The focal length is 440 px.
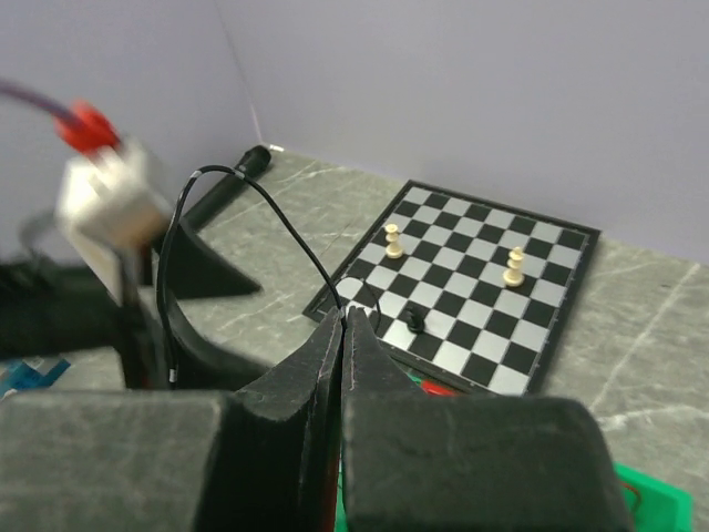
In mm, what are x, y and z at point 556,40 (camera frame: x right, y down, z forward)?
(224, -258, 497)

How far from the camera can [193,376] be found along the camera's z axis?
0.256m

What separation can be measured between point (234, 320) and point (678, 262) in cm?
63.3

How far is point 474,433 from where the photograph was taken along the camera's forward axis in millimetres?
32

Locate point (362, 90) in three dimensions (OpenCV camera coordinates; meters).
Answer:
(0.000, -0.283, 0.707)

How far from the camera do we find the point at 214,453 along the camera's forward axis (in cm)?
3.2

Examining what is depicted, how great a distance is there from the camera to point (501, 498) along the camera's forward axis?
2.9 cm

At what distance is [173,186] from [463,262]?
54.8 cm

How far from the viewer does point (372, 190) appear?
31.28 inches

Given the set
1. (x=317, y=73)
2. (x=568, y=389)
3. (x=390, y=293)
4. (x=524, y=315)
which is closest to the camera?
(x=568, y=389)

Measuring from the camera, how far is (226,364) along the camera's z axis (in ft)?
0.858

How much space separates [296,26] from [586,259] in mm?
567

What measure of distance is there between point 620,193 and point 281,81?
59.3 cm

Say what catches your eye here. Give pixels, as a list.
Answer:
- black cable (217, 170)

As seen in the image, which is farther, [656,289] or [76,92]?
[76,92]

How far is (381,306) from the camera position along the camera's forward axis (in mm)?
595

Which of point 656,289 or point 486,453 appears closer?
point 486,453

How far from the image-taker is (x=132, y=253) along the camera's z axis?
229 mm
